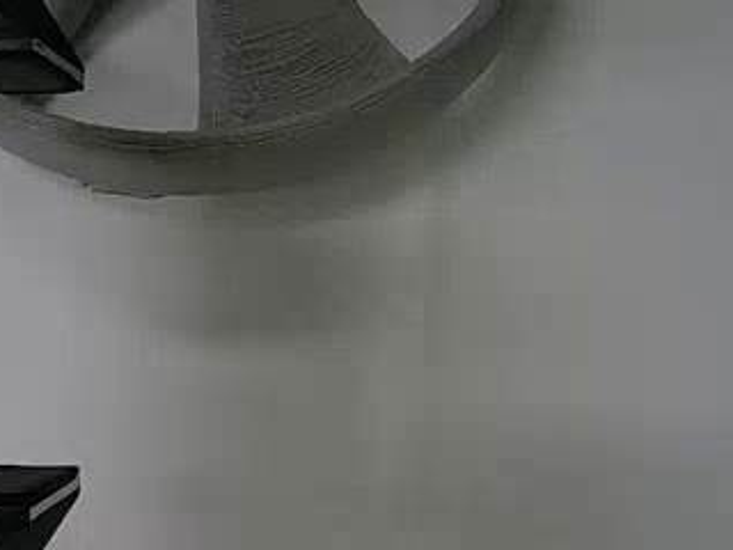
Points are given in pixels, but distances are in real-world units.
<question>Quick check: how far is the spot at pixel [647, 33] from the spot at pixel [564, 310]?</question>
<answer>approx. 135mm</answer>
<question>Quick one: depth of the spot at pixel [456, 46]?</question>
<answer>approx. 170mm</answer>
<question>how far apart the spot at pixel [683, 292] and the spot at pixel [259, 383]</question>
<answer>approx. 181mm</answer>
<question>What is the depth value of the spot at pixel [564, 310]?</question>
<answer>approx. 213mm</answer>
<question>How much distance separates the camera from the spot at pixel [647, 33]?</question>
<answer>approx. 235mm</answer>
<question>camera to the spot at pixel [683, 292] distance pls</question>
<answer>approx. 218mm</answer>
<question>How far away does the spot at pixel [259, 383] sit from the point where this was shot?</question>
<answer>approx. 198mm</answer>
